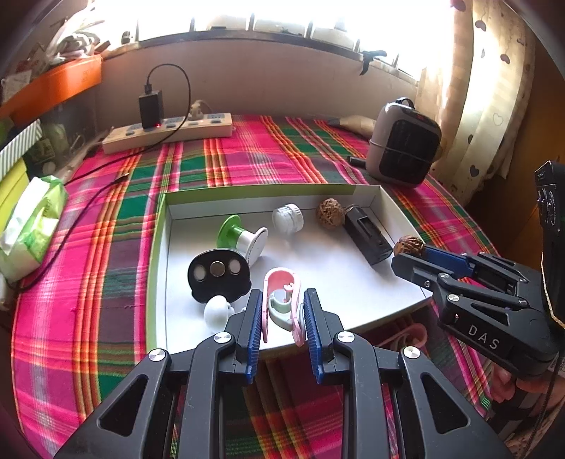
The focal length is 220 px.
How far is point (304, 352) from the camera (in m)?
0.141
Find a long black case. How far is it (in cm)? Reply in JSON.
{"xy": [366, 233], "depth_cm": 20.4}
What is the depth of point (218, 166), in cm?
27.7
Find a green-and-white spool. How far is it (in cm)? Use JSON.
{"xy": [244, 237], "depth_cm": 16.6}
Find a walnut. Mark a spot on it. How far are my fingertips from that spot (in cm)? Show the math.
Where the fingertips would meet: pixel (281, 296), depth ~ 13.1 cm
Walnut: pixel (330, 213), depth ~ 20.8 cm
Forward = object depth - fingertip depth = 20.8 - 13.1 = 7.7 cm
Right of the fingertips ~ 4.8 cm
Down from the fingertips ~ -6.1 cm
Distance = sqrt(forward**2 + right**2 + down**2) = sqrt(7.7**2 + 4.8**2 + (-6.1)**2) = 10.9 cm
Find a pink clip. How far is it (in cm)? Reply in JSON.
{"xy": [284, 300], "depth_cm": 11.8}
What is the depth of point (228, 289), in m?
0.148
